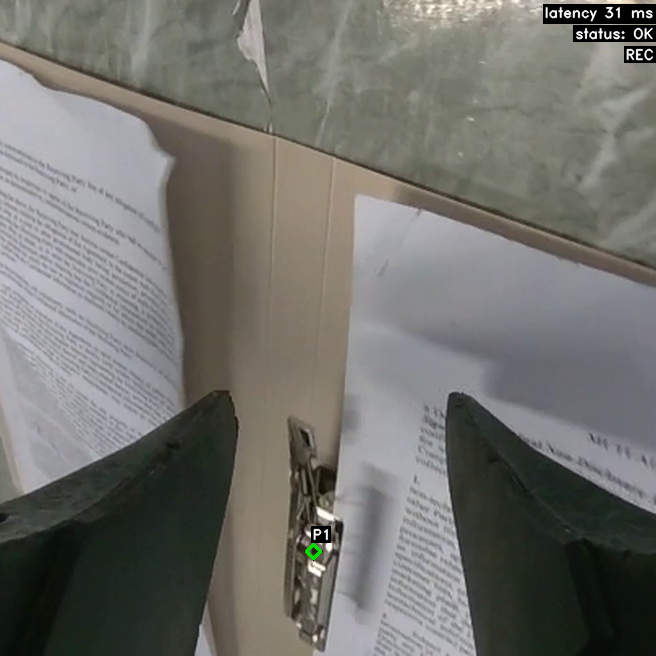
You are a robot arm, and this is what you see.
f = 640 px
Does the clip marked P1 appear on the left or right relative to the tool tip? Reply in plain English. For the clip marked P1, it's left.
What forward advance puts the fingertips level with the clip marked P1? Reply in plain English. Around 7mm to go.
